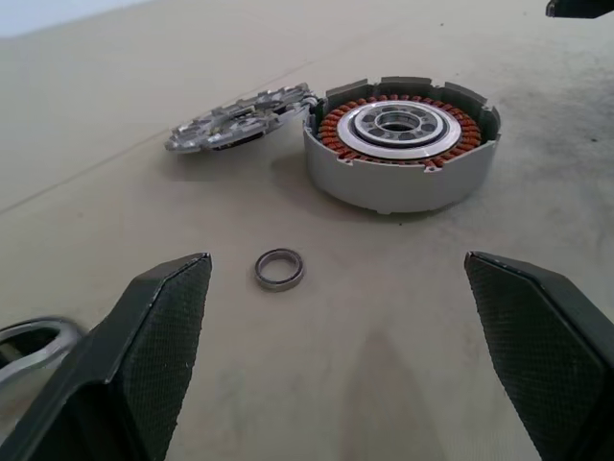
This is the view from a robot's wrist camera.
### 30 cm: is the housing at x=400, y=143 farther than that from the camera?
nope

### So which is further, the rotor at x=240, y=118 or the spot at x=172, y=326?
the rotor at x=240, y=118

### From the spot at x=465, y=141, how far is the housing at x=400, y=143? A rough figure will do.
3 cm

